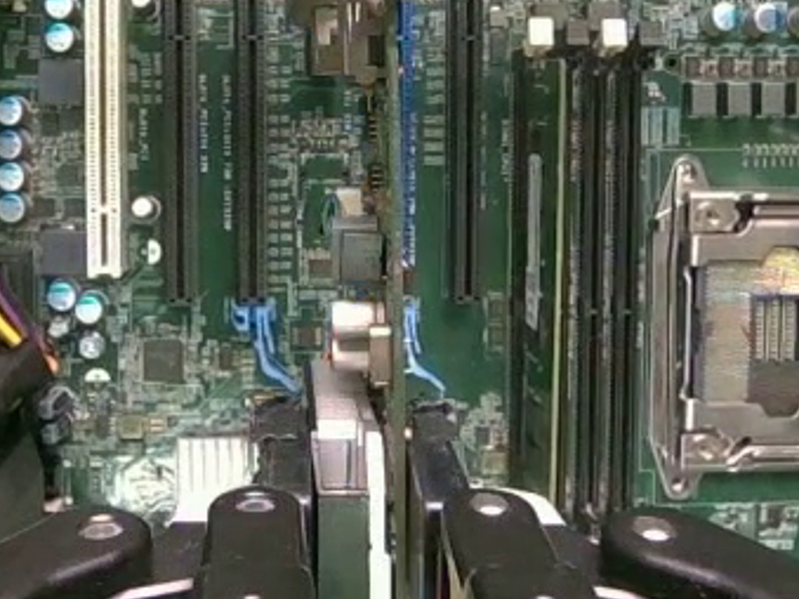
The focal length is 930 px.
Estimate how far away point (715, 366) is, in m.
0.274
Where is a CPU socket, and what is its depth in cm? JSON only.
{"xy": [776, 284], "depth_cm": 27.3}
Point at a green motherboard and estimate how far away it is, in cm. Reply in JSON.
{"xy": [545, 152], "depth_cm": 26.0}
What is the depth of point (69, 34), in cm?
25.9
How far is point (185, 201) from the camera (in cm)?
26.3
